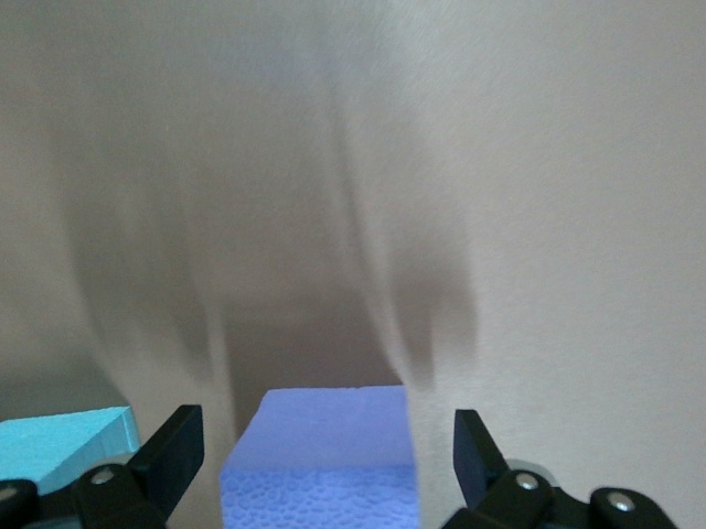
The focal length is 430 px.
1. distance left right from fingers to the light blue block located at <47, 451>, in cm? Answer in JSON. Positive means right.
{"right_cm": -10.1}
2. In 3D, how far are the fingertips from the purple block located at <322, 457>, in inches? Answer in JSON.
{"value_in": 1.6}
